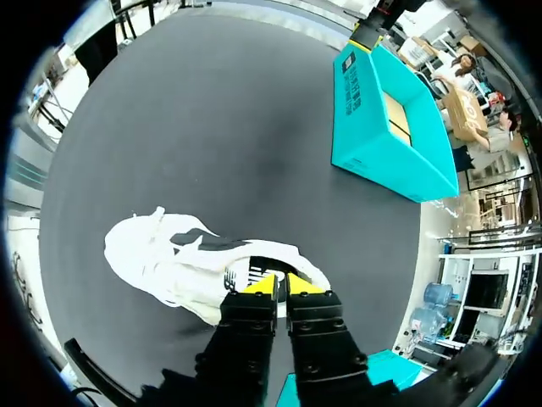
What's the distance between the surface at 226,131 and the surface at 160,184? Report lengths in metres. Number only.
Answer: 0.134
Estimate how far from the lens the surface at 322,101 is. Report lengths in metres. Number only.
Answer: 0.329
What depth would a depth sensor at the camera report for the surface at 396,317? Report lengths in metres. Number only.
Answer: 0.328
